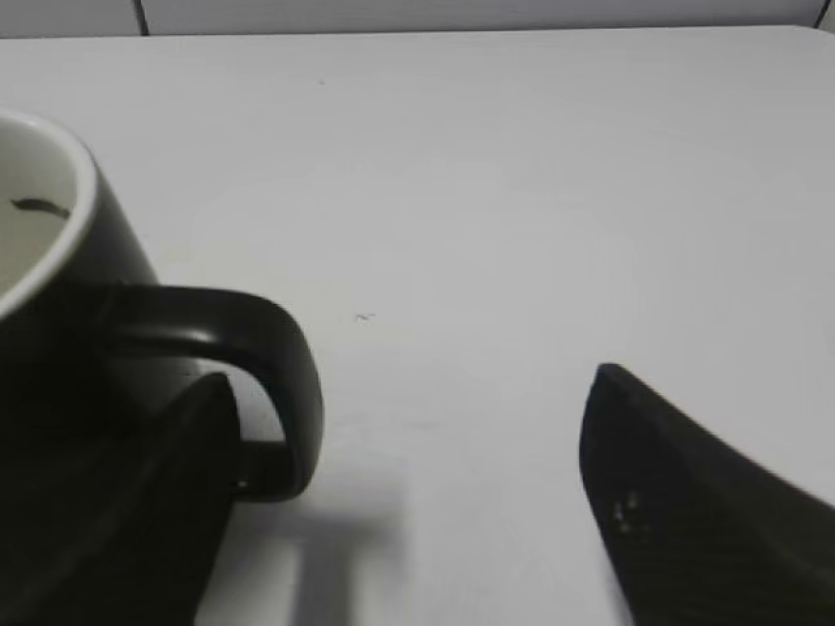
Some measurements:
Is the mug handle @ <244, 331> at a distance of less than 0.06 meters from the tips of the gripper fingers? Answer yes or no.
Yes.
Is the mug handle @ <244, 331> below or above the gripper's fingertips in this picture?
Above.
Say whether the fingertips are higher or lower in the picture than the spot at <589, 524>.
Higher.
